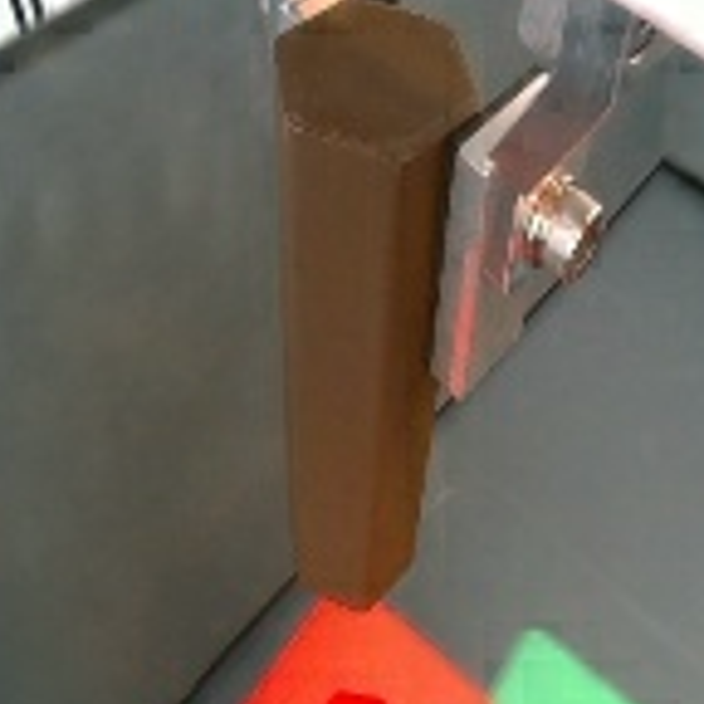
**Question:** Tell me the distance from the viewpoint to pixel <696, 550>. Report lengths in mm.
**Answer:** Maybe 383mm.

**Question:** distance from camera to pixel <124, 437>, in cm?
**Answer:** Close to 32.9cm.

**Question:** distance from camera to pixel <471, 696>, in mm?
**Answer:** 290mm, roughly.

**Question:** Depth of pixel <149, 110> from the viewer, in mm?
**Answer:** About 346mm from the camera.

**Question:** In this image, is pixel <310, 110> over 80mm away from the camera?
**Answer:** Yes.

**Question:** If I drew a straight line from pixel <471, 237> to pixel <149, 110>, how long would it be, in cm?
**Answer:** Just about 26.0cm.

